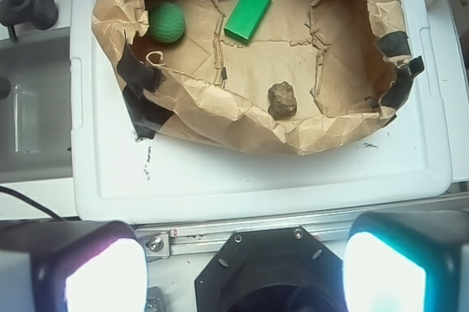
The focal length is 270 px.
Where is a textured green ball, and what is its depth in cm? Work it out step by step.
Location: (166, 22)
Opposite edges: (166, 2), (166, 43)
Apparent size = 43 - 2 = 41 px
Real size ≈ 4.2 cm
Depth = focal length · real size / apparent size = 270 · 4.2 / 41 = 27.7 cm
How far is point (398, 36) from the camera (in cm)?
19.2
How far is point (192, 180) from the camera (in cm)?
29.1
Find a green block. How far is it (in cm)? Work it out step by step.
Location: (248, 12)
Opposite edges: (236, 6), (260, 20)
Apparent size = √((260 - 236)² + (20 - 6)²) = 28 px
Real size ≈ 3.1 cm
Depth = focal length · real size / apparent size = 270 · 3.1 / 28 = 29.9 cm
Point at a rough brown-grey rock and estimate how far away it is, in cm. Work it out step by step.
Location: (282, 99)
Opposite edges: (268, 100), (296, 100)
Apparent size = 296 - 268 = 28 px
Real size ≈ 2.8 cm
Depth = focal length · real size / apparent size = 270 · 2.8 / 28 = 27.0 cm
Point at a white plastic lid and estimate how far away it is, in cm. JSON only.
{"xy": [258, 180], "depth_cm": 28.9}
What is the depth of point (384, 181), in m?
0.28
